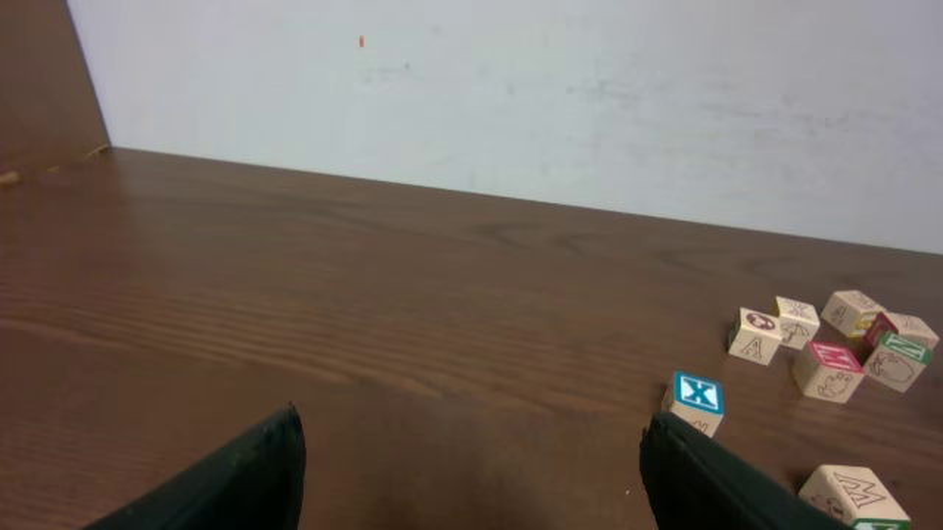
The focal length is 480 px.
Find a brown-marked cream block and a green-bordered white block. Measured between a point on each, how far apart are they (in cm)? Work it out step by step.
Brown-marked cream block: pixel (755, 339), depth ~ 37.0 cm
Green-bordered white block: pixel (899, 359), depth ~ 36.2 cm
Offset across the image ~ 10.7 cm
Depth offset = 37.0 - 36.2 = 0.8 cm
Straight-line distance = sqrt(offset across the image**2 + depth offset**2) = sqrt(10.7**2 + 0.8**2) = 10.7 cm
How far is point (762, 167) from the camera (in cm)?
56.1
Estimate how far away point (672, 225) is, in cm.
59.0
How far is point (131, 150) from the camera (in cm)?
64.5
